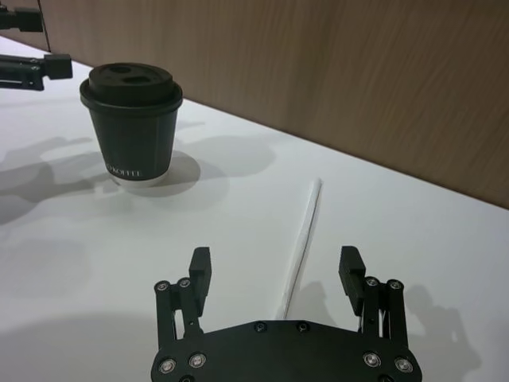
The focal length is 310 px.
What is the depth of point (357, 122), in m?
0.43
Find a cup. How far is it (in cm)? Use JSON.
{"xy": [134, 127], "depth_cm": 27.0}
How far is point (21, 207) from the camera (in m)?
0.28
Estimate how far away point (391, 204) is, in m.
0.38
